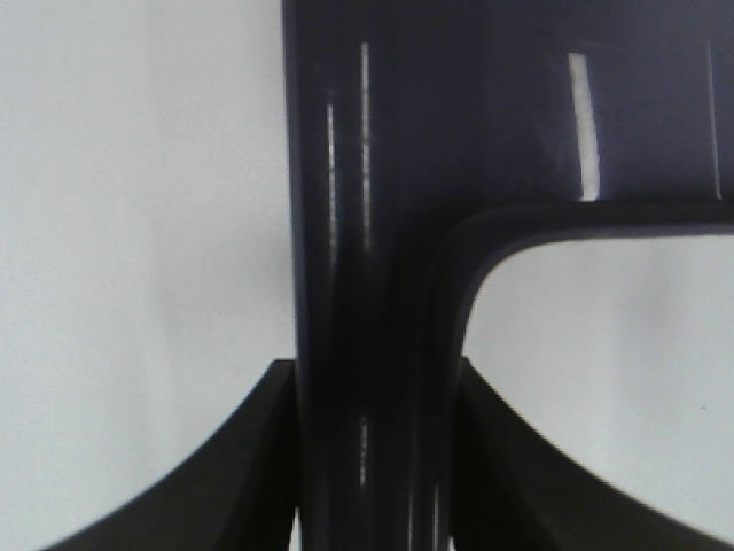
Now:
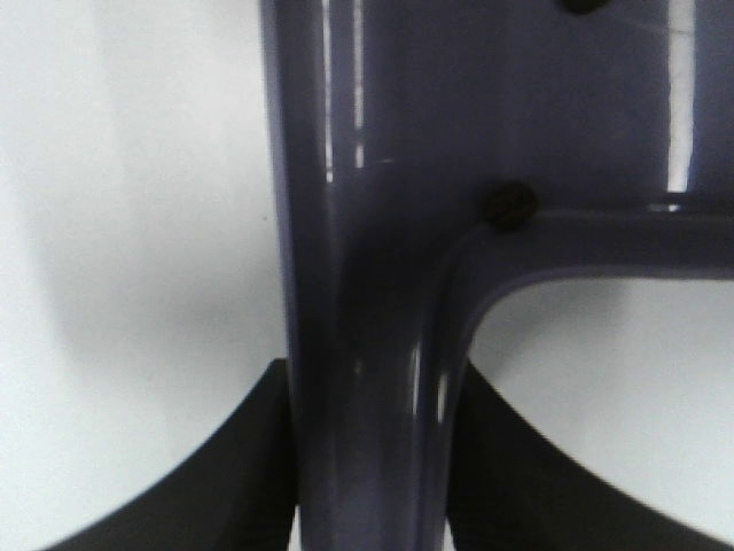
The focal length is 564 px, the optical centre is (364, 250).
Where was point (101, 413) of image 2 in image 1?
[185, 412]
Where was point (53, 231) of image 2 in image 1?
[179, 282]
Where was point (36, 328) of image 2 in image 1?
[152, 348]
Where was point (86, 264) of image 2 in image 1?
[196, 304]
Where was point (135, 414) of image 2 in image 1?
[209, 412]
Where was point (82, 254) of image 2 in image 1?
[195, 297]
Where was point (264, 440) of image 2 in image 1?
on the gripper
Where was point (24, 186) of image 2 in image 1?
[167, 254]
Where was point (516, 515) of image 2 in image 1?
on the gripper
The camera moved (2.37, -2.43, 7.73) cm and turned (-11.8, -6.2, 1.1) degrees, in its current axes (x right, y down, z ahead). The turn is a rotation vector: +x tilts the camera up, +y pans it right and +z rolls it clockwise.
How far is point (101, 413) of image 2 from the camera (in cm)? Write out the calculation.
Match in image 1: (185, 412)
Lens distortion: small
Without the rotation = (185, 412) rotated by (11.8, 6.2, -1.1) degrees = (257, 292)
Shift in x = 257 - 101 = 156 px
Pixels from centre = 257 - 364 = -107 px
Depth = (focal length * move right - pixels from centre * move ahead) / shift = (564 * 2.37 - (-107) * 7.73) / 156 = (1336.68 - (-827.11)) / 156 = 2163.79 / 156 = 13.9 cm
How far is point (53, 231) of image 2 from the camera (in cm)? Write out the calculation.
Match in image 1: (179, 282)
Lens distortion: small
Without the rotation = (179, 282) rotated by (11.8, 6.2, -1.1) degrees = (243, 169)
Shift in x = 243 - 53 = 190 px
Pixels from centre = 243 - 364 = -121 px
Depth = (focal length * move right - pixels from centre * move ahead) / shift = (564 * 2.37 - (-121) * 7.73) / 190 = (1336.68 - (-935.33)) / 190 = 2272.01 / 190 = 12.0 cm
